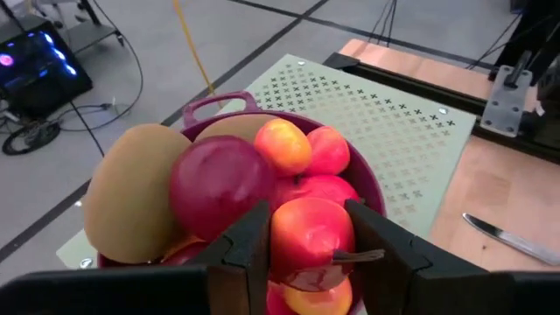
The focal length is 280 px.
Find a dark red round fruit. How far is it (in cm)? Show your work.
Location: (220, 184)
Endpoints: (174, 213), (256, 150)
Span in the image = √((256 - 174)² + (213 - 150)²) = 103 px
Actual span ≈ 4.2 cm
Depth = focal length · actual span / span in the image = 280 · 4.2 / 103 = 11.4 cm
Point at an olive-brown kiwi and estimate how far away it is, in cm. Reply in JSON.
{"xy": [131, 196], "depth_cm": 12.1}
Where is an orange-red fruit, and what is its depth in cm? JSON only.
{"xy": [309, 241], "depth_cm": 8.3}
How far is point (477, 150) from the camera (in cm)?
43.6
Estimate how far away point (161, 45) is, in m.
2.39
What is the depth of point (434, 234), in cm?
35.8
